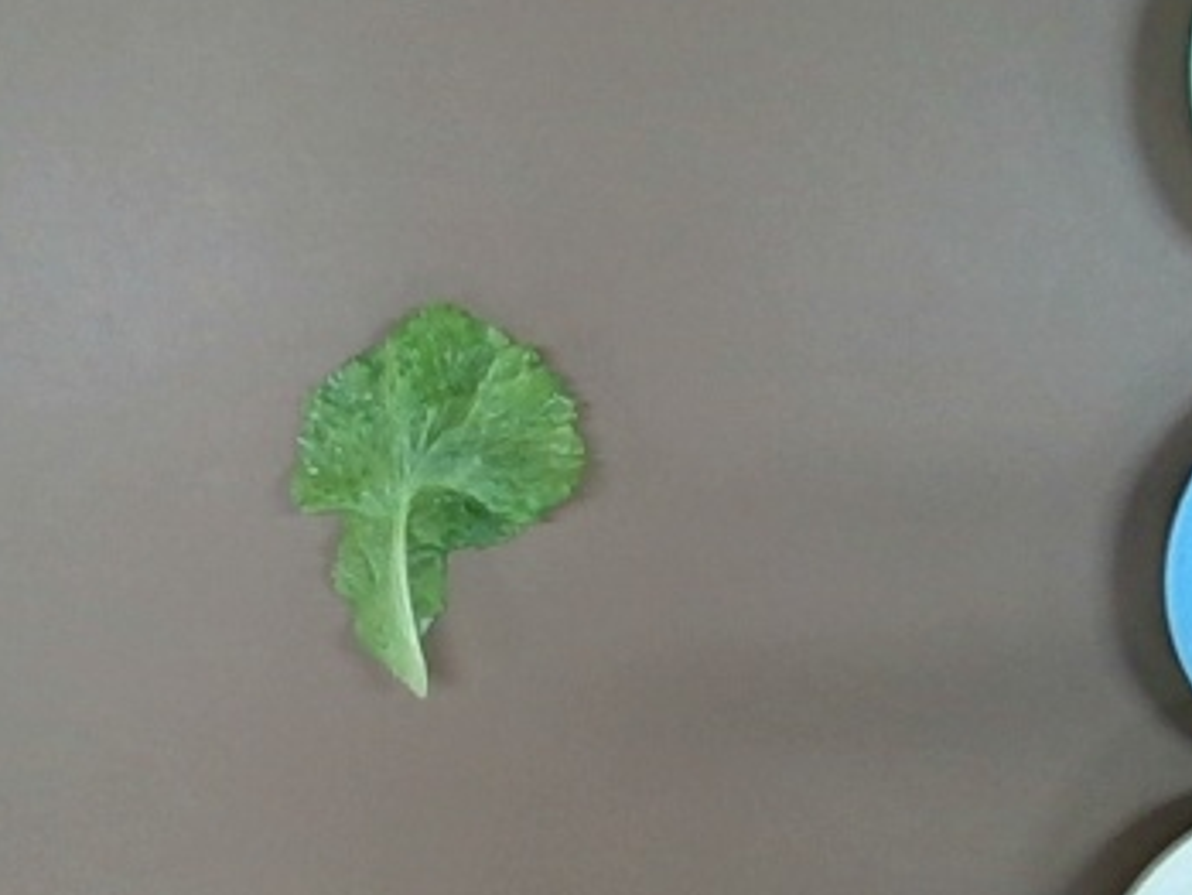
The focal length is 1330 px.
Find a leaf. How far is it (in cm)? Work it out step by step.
Pixel: (435, 469)
Edge pixels: (335, 588), (517, 344)
Size in the image = √((517 - 335)² + (588 - 344)²) = 304 px
Real size ≈ 14.0 cm
Depth = focal length · real size / size in the image = 1330 · 14.0 / 304 = 61.2 cm
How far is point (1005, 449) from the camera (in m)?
0.605
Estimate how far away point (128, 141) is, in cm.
59.4
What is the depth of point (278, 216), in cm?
59.8
